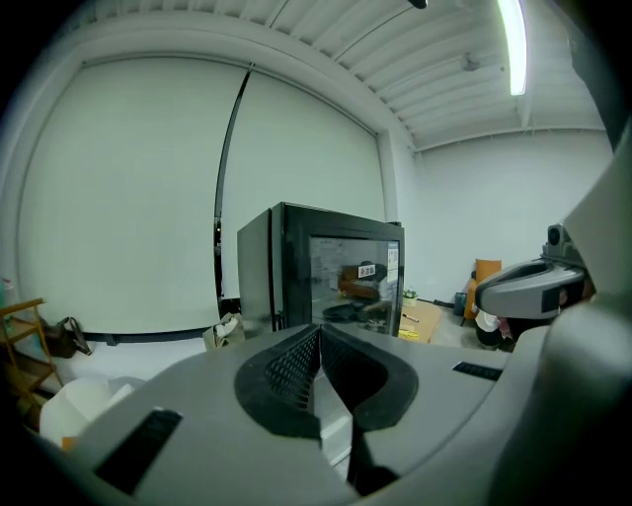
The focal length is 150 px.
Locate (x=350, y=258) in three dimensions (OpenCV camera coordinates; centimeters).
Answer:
(5.7, 1.0, 25.7)

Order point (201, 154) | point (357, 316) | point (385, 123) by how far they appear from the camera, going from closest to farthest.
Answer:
point (357, 316) < point (201, 154) < point (385, 123)

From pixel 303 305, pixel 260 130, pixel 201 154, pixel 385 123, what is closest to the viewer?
pixel 303 305

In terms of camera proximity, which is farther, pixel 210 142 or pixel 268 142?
pixel 268 142

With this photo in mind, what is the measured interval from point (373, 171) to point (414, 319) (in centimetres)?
165.1

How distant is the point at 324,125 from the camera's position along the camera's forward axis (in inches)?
47.08

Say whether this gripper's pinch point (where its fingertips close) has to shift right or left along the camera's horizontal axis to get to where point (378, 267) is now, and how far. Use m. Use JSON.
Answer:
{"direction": "right", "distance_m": 0.128}

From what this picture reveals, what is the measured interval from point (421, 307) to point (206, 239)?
1681 mm

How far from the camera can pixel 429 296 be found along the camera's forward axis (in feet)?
6.954

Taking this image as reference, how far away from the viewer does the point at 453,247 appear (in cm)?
184.5

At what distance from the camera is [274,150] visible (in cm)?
95.7

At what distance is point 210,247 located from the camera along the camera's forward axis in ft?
2.527

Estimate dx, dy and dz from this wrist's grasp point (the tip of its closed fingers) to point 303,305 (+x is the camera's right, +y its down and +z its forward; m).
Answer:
(-0.027, 0.021, 0.090)

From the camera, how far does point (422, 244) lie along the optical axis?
83.92 inches

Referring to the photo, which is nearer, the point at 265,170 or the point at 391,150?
the point at 265,170

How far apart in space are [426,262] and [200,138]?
307.9 centimetres

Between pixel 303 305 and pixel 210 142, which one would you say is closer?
pixel 303 305

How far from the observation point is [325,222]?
0.218m

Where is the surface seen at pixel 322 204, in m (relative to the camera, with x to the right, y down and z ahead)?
(0.042, -0.412, 1.225)

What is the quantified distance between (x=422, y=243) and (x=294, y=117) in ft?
7.954

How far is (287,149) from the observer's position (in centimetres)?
101.6

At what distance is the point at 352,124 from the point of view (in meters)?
1.424

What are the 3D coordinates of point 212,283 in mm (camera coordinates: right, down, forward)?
(-630, 184, 781)

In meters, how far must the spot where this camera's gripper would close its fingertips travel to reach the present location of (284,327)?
0.104

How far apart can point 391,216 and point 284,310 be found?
6.069 ft

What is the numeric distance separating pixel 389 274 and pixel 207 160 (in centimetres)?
110.0

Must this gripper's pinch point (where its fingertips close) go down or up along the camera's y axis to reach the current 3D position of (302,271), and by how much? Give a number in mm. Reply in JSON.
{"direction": "up", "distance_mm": 28}
